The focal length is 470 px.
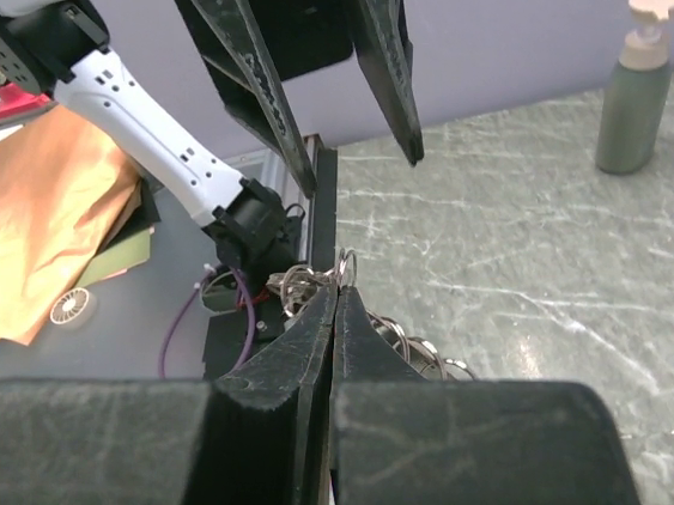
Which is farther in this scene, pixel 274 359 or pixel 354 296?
pixel 354 296

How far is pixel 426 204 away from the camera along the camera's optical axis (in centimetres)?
64.8

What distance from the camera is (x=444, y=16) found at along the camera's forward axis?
0.649 meters

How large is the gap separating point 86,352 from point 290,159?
62.4 centimetres

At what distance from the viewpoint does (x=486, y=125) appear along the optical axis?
717 millimetres

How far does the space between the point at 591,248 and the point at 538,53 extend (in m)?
0.339

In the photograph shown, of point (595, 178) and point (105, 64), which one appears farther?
point (595, 178)

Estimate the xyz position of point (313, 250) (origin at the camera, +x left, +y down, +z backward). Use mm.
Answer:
(33, -3, -655)

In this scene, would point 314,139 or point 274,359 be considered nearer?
point 274,359

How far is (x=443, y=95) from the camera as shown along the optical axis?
0.745m

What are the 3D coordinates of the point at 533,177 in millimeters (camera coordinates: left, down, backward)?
(-265, -101, -620)

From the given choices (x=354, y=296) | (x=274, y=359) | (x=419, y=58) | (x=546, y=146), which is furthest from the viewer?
(x=419, y=58)

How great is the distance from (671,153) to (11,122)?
1.449 meters

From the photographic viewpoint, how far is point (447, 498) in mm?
29

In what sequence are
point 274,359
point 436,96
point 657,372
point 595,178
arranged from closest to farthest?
point 274,359
point 657,372
point 595,178
point 436,96

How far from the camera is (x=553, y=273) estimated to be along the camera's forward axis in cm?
52.3

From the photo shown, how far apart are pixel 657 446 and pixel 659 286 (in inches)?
6.61

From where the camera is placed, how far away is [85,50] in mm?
446

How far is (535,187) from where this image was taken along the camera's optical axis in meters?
0.610

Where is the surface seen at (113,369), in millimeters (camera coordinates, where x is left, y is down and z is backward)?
(288, 150, -620)

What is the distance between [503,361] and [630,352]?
0.119m

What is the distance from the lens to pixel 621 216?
0.543 metres

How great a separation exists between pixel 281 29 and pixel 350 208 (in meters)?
0.503
